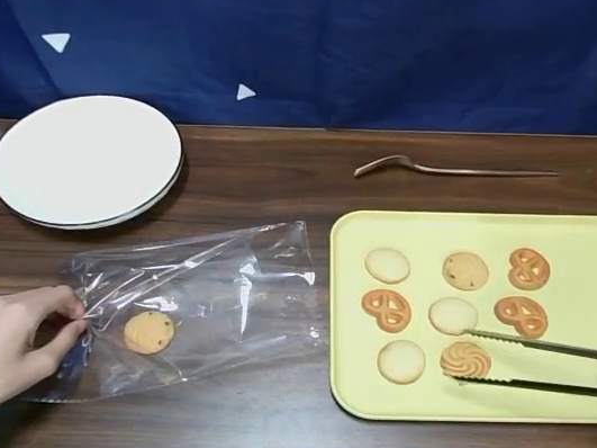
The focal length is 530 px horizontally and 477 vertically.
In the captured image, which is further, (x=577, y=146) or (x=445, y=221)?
(x=577, y=146)

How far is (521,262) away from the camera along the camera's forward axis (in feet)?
1.617

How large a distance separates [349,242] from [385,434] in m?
0.195

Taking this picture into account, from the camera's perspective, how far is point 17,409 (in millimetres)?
416

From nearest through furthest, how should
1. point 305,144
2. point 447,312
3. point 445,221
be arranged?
point 447,312 → point 445,221 → point 305,144

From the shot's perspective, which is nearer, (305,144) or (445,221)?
(445,221)

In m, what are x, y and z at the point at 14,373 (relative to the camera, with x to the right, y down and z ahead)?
(-0.194, 0.113, 0.356)

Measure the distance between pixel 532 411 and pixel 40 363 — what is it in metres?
0.384

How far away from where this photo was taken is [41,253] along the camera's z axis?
498 millimetres

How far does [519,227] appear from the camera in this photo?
520 mm

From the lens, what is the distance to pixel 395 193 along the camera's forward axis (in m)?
0.550

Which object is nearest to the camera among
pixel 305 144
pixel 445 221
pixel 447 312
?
pixel 447 312

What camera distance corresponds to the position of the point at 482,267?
1.609ft

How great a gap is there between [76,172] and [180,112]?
0.139m

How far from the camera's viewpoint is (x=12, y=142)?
537 mm

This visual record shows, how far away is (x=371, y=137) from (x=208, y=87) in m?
0.183

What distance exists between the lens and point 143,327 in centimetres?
45.0

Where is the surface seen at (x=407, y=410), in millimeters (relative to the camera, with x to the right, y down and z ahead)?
(90, 169, 415)

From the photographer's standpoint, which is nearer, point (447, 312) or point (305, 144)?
point (447, 312)

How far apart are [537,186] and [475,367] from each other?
0.801ft

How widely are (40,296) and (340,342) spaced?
0.237 metres

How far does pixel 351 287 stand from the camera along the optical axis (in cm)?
47.7

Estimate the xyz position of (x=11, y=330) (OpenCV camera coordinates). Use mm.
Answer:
(-194, 80, 357)
